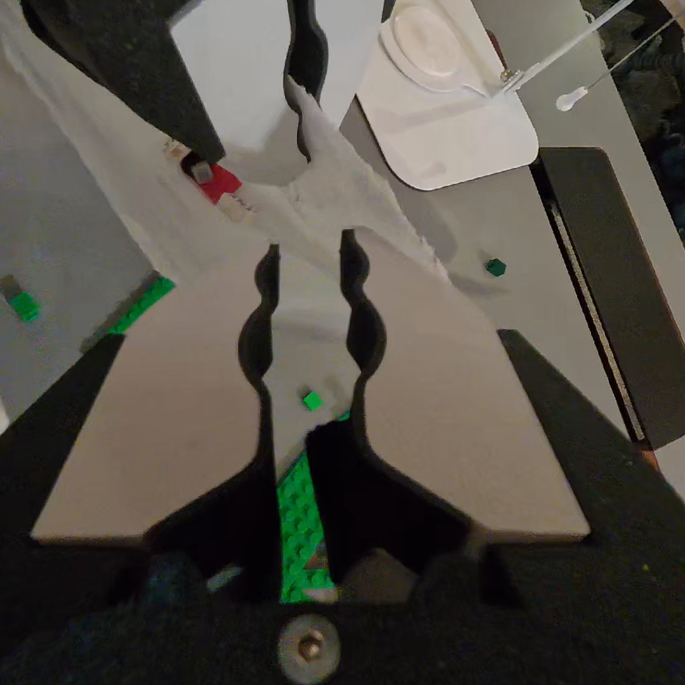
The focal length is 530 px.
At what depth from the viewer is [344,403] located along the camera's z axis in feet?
1.00

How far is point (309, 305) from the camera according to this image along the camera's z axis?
209 mm

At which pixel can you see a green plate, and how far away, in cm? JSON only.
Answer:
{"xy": [305, 533], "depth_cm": 27.2}

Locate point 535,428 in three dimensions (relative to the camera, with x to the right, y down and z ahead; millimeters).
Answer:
(27, 12, 80)

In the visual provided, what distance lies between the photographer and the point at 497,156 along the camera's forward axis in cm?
41.1

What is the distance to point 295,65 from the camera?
131 millimetres

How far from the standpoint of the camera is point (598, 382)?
1.355 feet

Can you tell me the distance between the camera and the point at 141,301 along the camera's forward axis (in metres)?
0.26

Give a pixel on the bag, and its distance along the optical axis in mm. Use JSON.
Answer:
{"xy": [342, 190], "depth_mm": 140}

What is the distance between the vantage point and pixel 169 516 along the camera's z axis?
67 millimetres

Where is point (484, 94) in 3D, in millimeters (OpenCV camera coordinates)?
(113, -203, 414)

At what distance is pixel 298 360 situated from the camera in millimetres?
296
